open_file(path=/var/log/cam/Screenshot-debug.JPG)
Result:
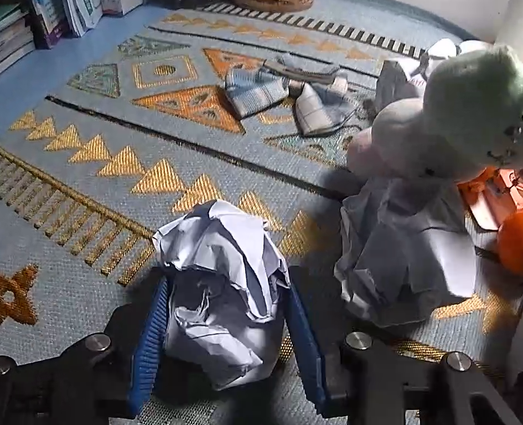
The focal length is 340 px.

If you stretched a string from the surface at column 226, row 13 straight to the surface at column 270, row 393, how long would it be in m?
0.340
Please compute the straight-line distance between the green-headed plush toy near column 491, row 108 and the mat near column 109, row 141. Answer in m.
0.200
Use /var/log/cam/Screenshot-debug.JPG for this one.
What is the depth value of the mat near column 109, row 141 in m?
0.195
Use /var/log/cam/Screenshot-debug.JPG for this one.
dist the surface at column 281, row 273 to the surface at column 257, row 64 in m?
0.193
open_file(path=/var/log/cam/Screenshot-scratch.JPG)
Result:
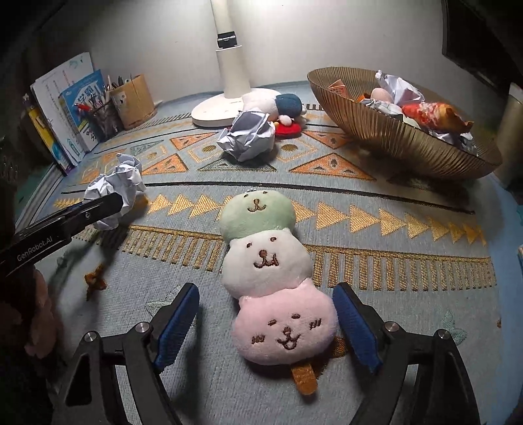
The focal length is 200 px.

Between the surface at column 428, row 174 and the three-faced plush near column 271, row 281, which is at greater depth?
surface at column 428, row 174
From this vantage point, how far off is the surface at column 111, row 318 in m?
0.120
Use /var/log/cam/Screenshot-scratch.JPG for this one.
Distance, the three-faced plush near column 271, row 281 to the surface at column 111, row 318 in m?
0.141
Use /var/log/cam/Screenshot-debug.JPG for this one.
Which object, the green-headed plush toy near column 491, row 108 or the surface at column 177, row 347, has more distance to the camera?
surface at column 177, row 347
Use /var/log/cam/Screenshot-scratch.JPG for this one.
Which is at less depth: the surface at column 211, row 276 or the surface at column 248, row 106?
surface at column 211, row 276
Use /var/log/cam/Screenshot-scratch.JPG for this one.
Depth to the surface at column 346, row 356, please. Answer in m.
0.095
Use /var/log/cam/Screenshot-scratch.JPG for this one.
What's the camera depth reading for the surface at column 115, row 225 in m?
0.159
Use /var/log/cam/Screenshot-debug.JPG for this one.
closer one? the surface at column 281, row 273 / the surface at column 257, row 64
surface at column 281, row 273
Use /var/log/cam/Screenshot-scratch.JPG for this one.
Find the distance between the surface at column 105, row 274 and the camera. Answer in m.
0.145
